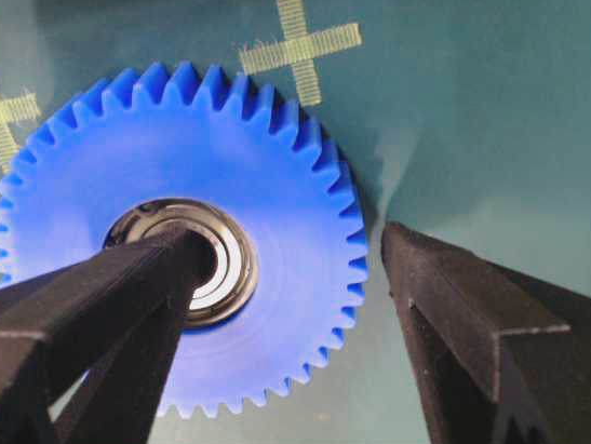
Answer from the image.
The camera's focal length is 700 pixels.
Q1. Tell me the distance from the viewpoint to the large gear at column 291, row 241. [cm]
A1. 15 cm

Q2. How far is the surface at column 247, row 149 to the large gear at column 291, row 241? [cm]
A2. 2 cm

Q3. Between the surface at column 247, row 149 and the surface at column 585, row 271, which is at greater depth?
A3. the surface at column 585, row 271

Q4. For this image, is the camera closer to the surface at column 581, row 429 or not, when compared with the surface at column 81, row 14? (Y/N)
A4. Y

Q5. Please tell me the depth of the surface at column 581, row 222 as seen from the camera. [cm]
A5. 17 cm

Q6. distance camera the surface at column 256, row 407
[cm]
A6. 20 cm

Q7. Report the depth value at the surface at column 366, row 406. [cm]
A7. 20 cm

